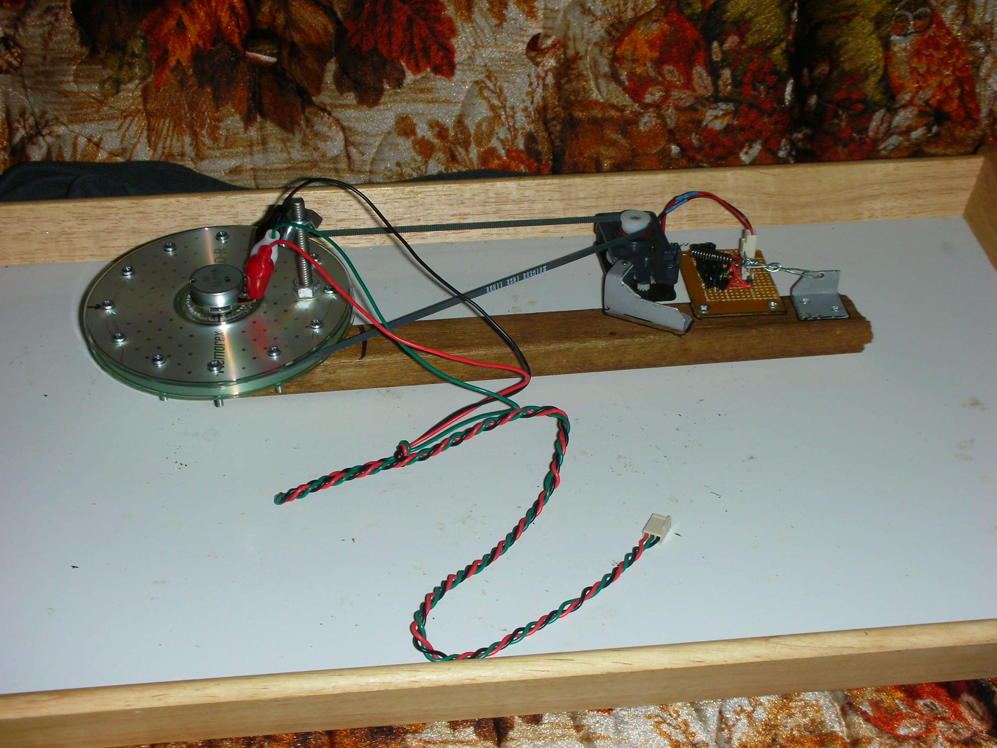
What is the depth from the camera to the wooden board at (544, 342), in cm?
83.1
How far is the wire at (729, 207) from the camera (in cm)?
85.4
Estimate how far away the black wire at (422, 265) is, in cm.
80.8
